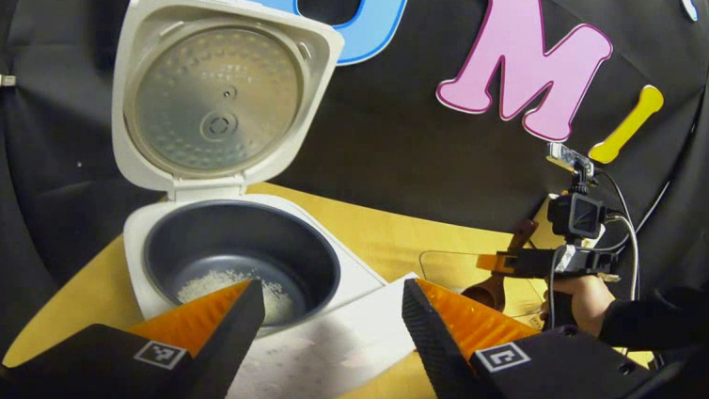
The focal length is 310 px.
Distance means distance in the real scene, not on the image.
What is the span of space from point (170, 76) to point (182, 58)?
0.022m

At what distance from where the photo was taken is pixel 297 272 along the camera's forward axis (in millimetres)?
385

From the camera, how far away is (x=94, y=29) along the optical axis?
342mm

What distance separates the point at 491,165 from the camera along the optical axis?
62.2 cm

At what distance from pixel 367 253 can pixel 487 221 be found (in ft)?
1.217

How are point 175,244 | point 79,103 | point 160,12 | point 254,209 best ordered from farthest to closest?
point 79,103 → point 254,209 → point 175,244 → point 160,12

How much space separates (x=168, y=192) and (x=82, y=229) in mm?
516

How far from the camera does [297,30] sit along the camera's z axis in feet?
0.838

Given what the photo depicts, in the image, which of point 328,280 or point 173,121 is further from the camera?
point 328,280

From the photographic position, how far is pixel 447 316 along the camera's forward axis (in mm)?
114

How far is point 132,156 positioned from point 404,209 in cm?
59.0

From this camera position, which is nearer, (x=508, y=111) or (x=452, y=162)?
(x=508, y=111)

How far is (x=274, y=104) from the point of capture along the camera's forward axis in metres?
0.320

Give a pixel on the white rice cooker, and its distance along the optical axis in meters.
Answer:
[261,360], 0.160 meters

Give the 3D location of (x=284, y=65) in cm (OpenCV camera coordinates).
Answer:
(-7.5, -16.1, 28.7)

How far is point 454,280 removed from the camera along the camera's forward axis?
0.584 meters

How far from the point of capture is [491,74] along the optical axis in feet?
1.522

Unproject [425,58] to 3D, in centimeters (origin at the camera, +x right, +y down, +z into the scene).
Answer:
(12.5, -26.5, 45.0)
